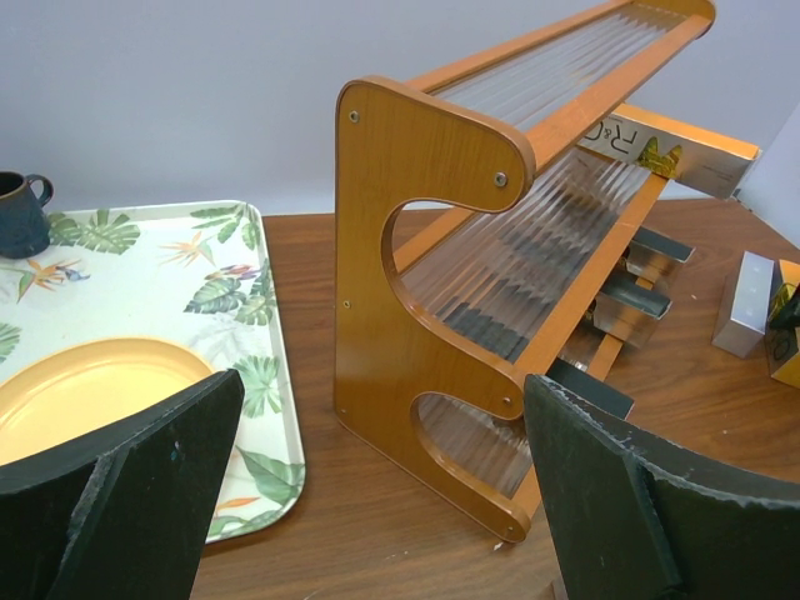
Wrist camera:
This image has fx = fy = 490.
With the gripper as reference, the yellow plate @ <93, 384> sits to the left.
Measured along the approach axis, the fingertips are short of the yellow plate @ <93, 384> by 0.155 m.
